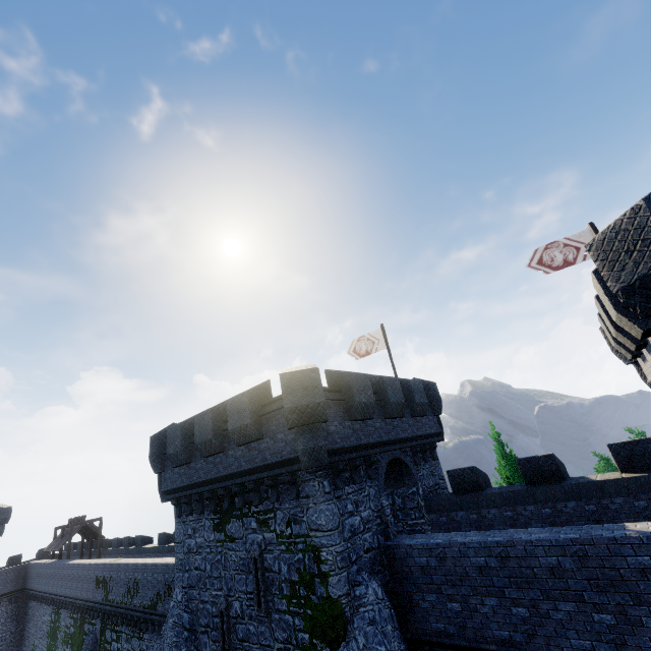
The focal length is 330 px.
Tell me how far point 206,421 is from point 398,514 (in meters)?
9.68

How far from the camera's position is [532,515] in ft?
39.0

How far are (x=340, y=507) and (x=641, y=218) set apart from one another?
10.7m

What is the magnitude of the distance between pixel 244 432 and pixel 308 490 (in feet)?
10.2

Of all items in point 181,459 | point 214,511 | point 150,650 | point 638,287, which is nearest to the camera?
point 638,287

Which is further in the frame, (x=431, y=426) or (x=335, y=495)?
(x=431, y=426)

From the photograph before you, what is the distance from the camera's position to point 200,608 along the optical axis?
13164mm

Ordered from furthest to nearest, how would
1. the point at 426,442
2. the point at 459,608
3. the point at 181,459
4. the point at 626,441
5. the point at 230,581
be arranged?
the point at 426,442
the point at 181,459
the point at 230,581
the point at 626,441
the point at 459,608

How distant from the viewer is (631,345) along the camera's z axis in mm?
9805

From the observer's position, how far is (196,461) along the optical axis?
14406 millimetres

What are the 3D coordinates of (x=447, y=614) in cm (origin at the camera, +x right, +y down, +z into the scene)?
(370, 880, 990)

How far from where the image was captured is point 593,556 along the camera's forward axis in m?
8.05

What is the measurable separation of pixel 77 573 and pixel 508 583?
3714 cm

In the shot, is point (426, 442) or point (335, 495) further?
point (426, 442)

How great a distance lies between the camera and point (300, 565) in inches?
408

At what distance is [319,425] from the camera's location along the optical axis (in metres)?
10.8

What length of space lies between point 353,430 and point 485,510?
20.7ft

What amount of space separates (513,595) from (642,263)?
9084 millimetres

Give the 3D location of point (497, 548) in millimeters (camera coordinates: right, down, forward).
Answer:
(4958, 6420, 9359)

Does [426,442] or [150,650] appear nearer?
[426,442]

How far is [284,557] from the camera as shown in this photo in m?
10.8

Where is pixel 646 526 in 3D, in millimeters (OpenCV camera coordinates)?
(7841, 4909, 7953)

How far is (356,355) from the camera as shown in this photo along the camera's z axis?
69.8 ft
